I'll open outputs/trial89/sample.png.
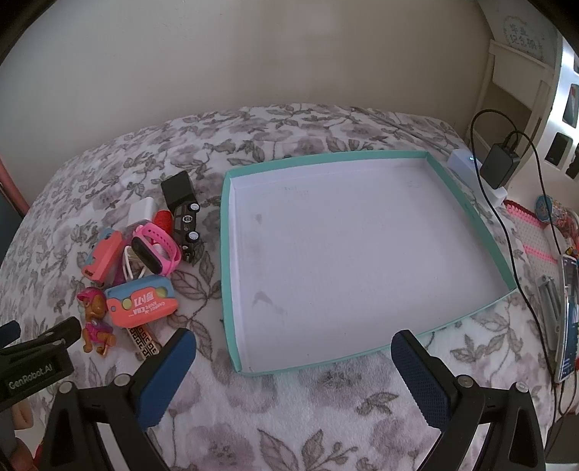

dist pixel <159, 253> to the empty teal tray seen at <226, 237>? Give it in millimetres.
about 68 millimetres
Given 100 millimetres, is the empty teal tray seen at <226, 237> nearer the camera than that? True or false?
false
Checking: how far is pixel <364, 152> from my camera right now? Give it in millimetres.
about 284 millimetres
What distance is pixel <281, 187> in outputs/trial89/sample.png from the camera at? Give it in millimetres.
about 289 millimetres
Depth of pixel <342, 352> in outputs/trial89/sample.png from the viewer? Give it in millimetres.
about 171 millimetres
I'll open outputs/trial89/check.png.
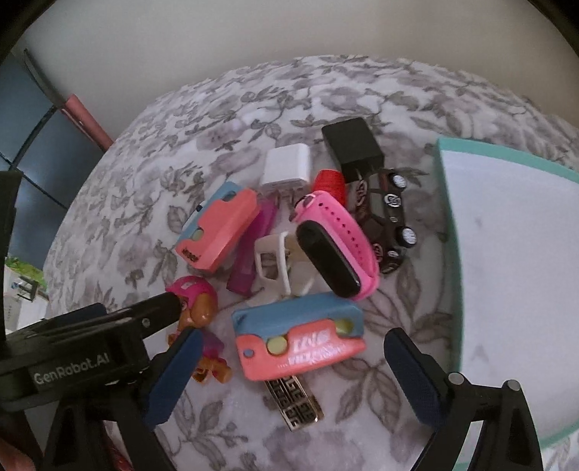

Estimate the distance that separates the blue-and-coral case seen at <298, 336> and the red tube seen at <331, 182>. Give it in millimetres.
about 111 millimetres
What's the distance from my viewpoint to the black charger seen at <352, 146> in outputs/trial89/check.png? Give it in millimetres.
about 174 millimetres
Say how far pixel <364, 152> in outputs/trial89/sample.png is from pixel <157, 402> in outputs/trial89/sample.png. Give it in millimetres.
about 317 millimetres
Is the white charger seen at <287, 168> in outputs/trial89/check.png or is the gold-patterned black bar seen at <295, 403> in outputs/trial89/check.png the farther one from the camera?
the white charger
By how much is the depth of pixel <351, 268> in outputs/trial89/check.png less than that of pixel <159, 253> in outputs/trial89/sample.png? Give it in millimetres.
89 millimetres
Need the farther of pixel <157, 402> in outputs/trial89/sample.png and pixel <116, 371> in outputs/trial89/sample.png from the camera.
pixel <116, 371> in outputs/trial89/sample.png
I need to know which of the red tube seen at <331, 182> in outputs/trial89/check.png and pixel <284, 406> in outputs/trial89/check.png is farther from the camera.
the red tube seen at <331, 182> in outputs/trial89/check.png
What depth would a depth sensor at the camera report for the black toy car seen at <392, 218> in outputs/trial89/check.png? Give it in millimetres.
about 130 millimetres
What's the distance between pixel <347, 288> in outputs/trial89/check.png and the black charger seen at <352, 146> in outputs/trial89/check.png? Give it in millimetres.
about 118 millimetres
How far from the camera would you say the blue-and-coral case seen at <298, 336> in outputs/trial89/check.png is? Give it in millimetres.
about 107 millimetres
